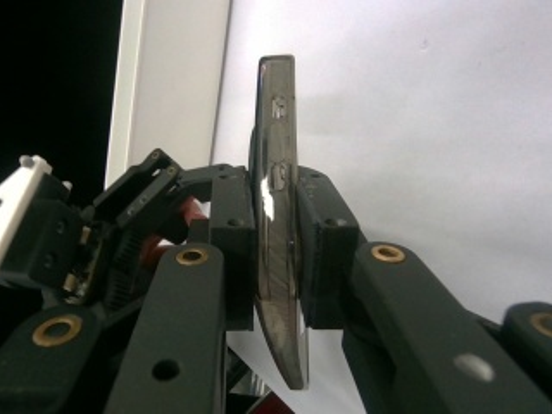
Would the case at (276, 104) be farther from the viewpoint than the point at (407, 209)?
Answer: no
